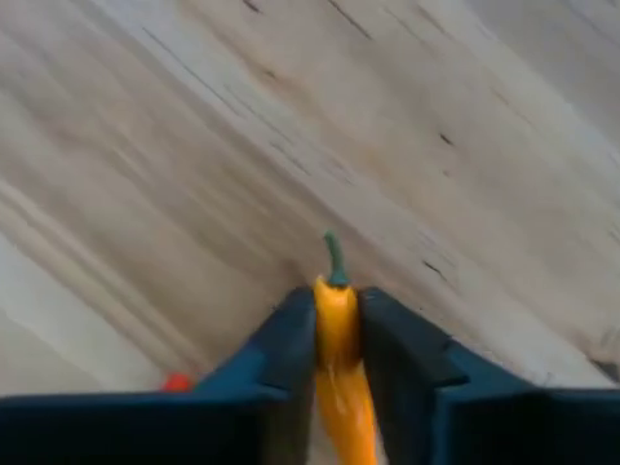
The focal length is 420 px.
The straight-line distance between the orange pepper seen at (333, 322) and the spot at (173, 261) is 43 millimeters.
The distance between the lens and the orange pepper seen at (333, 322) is 95 millimeters.
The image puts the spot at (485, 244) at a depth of 107 millimeters.
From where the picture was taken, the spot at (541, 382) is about 112 millimeters away.
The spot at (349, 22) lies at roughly 98 millimeters from the camera.
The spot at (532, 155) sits 104 millimeters from the camera.
